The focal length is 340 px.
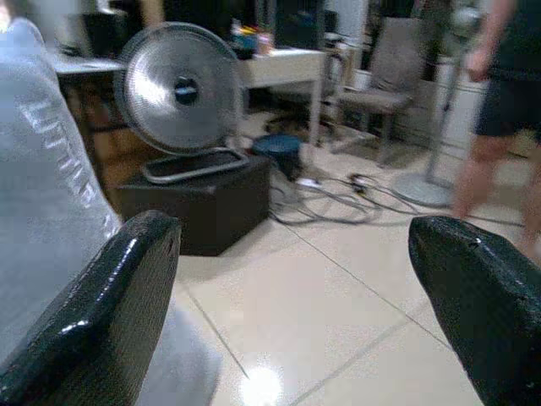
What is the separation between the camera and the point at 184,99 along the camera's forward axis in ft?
3.643

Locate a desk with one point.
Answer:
(279, 64)

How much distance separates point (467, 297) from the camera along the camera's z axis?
0.248ft

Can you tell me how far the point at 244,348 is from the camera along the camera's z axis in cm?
95.2

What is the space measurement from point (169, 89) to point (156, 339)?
3.810 feet

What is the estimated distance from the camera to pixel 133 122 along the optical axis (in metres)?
1.114

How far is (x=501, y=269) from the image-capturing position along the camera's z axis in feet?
0.221

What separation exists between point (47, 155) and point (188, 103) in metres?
0.969

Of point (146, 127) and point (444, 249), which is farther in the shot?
point (146, 127)

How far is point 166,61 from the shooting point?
3.655 feet

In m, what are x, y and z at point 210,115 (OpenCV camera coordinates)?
(-0.209, -0.292, 1.189)

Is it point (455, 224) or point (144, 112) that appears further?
point (144, 112)

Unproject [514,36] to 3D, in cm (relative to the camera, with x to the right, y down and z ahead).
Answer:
(68.7, -45.7, 95.6)

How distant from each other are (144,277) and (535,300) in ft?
0.247

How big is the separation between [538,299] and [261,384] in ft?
3.076

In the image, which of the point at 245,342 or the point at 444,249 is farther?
the point at 245,342

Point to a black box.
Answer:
[199, 199]

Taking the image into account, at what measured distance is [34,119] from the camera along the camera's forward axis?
0.652ft

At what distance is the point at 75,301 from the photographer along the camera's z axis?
0.197 feet
